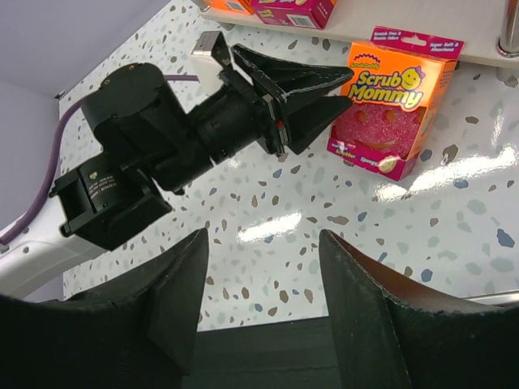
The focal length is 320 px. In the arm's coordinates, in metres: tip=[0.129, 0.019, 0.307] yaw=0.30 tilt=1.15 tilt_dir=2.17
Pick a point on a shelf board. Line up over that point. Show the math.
Shelf board: at (473, 22)
Where the gripper would land: (398, 250)
Offset right in the picture ≈ 0.104 m
Offset up in the picture ≈ 0.227 m
Picture right, in the arm's axes = (cos(yaw), sin(yaw)) = (cos(0.30), sin(0.30)) = (0.955, 0.296)
Picture up, in the arm's axes = (-sin(yaw), cos(yaw)) = (-0.296, 0.955)
Move = offset right × picture right + offset up × picture up = 0.104 × (0.955, 0.296) + 0.227 × (-0.296, 0.955) = (0.032, 0.248) m
Target = tip + move = (0.129, 0.019) + (0.032, 0.248) = (0.161, 0.267) m
Length of the move = √(0.032² + 0.248²) = 0.250 m
Lined up already (within 0.02 m)? 0.250 ≥ 0.02, so no
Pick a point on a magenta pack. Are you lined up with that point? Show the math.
Magenta pack: at (310, 14)
Where the gripper would land: (398, 250)
Offset right in the picture ≈ -0.058 m
Offset up in the picture ≈ 0.285 m
Picture right, in the arm's axes = (cos(yaw), sin(yaw)) = (cos(0.30), sin(0.30)) = (0.955, 0.296)
Picture up, in the arm's axes = (-sin(yaw), cos(yaw)) = (-0.296, 0.955)
Move = offset right × picture right + offset up × picture up = -0.058 × (0.955, 0.296) + 0.285 × (-0.296, 0.955) = (-0.140, 0.255) m
Target = tip + move = (0.129, 0.019) + (-0.140, 0.255) = (-0.011, 0.274) m
Length of the move = √((-0.140)² + 0.255²) = 0.291 m
Lined up (within 0.02 m)? 0.291 ≥ 0.02, so no
